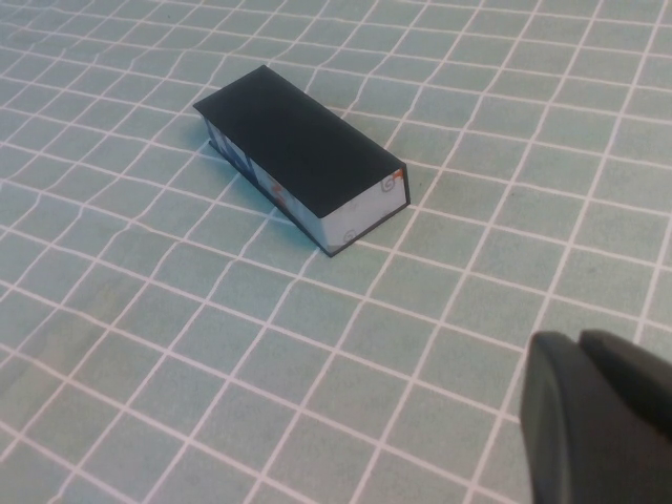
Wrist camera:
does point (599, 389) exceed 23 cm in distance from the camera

no

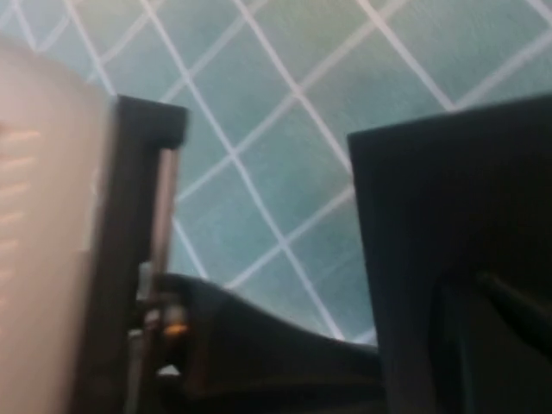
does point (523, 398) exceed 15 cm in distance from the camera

no

